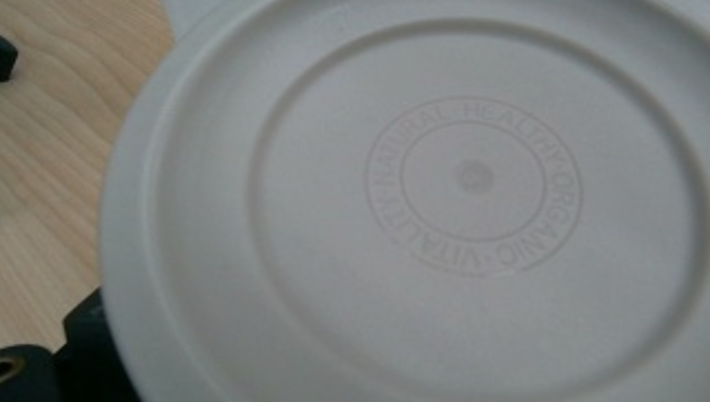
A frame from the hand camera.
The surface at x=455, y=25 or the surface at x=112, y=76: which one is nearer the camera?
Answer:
The surface at x=455, y=25.
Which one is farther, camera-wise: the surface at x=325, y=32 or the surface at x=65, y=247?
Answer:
The surface at x=65, y=247.
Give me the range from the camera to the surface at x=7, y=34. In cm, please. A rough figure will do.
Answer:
Roughly 31 cm.
